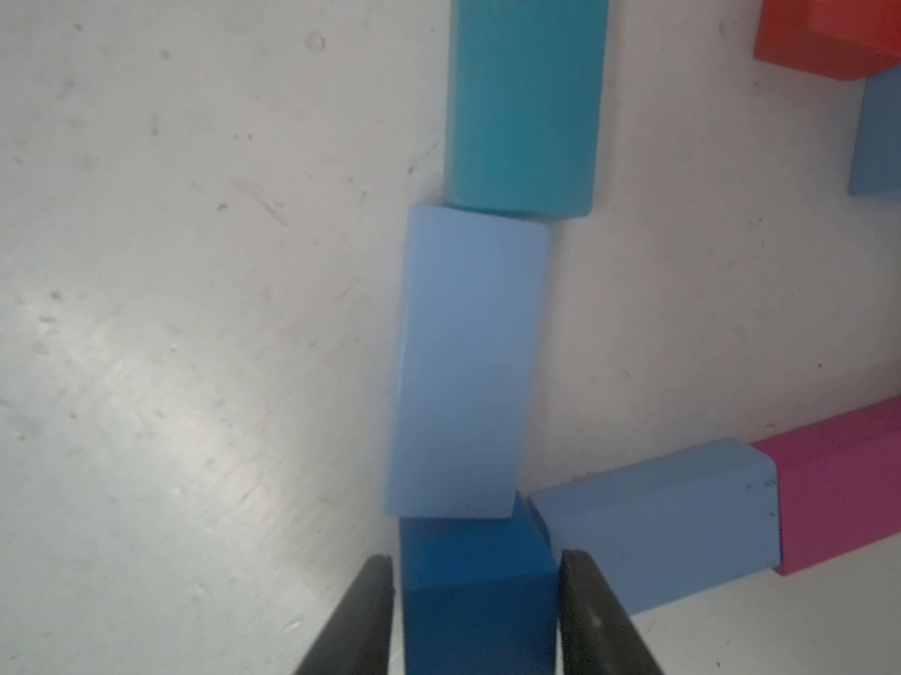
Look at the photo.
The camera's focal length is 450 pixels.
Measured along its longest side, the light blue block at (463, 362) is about 2 in.
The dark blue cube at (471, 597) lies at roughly 3 in from the camera.
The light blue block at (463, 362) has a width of 1 in.
